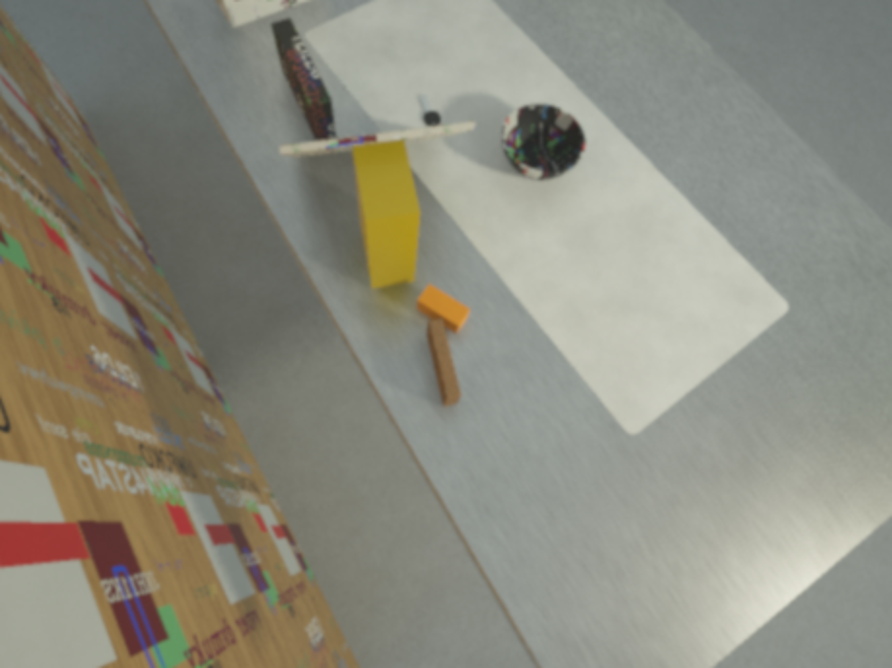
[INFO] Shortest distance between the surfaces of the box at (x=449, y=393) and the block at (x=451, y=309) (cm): 0.7
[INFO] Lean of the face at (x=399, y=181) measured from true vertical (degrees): 90
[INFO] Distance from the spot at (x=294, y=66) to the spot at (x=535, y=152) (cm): 26.5
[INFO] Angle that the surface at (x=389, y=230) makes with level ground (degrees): 90
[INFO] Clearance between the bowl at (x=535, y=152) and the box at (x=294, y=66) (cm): 17.2
